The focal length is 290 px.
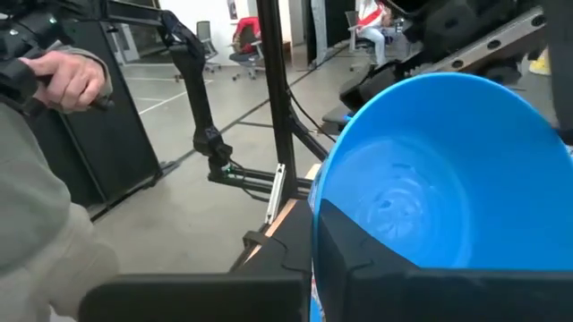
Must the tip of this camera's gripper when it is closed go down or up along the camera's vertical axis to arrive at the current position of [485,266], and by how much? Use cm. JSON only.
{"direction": "down", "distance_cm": 3.2}

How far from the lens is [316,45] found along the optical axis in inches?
213.47

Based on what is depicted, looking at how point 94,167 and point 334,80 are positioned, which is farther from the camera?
point 334,80

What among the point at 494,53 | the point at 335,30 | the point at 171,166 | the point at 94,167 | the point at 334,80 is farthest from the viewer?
the point at 335,30

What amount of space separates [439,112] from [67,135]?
7.821ft

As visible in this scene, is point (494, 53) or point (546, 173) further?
point (494, 53)

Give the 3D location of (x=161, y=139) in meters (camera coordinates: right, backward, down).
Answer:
(-1.420, -3.364, -0.278)

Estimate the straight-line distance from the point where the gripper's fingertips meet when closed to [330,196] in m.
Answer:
0.026

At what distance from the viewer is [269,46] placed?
0.597 meters

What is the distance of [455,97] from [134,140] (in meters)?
2.577

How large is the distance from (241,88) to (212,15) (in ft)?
5.269

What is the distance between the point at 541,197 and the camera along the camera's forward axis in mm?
129

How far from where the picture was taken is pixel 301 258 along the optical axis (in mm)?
63

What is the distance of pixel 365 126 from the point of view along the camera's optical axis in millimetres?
126

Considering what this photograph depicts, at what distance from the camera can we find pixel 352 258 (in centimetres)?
6.4

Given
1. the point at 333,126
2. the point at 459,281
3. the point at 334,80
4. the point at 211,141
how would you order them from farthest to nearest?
the point at 334,80 > the point at 333,126 > the point at 211,141 > the point at 459,281

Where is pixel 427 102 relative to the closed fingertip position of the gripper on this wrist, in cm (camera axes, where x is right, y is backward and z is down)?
(5.2, -1.5, -4.5)

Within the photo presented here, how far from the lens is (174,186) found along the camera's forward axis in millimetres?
2520

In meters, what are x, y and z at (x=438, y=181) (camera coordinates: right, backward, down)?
(0.080, -0.149, 0.009)

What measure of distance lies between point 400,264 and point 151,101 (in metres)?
4.610

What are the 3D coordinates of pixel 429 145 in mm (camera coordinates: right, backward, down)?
(72, -143, -9)

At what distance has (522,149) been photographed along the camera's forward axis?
131 millimetres

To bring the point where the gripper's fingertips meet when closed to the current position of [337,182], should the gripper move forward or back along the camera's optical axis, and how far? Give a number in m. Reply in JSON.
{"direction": "forward", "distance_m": 0.024}

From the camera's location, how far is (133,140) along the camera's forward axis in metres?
2.351

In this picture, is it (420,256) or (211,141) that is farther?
(211,141)

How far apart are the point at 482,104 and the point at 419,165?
0.039m

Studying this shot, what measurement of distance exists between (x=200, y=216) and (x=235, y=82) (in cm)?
345.5
